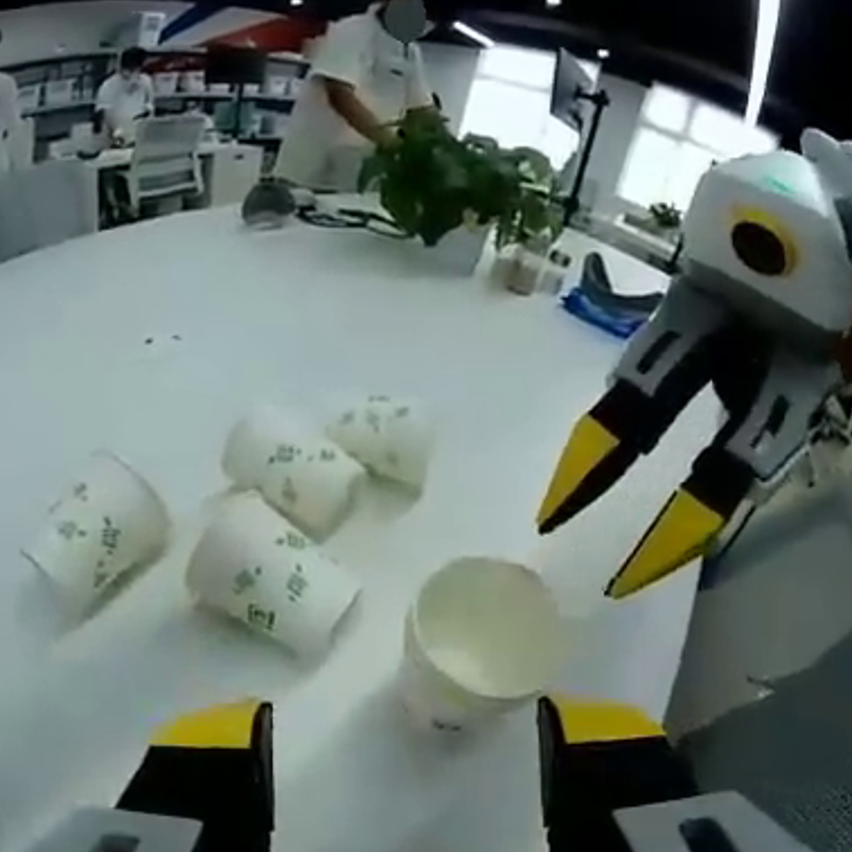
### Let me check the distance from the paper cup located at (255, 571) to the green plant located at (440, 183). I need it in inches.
27.4 in

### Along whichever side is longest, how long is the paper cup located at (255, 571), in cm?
8.3 cm

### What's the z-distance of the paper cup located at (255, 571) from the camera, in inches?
9.2 in

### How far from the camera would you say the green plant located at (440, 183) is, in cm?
66.2 cm

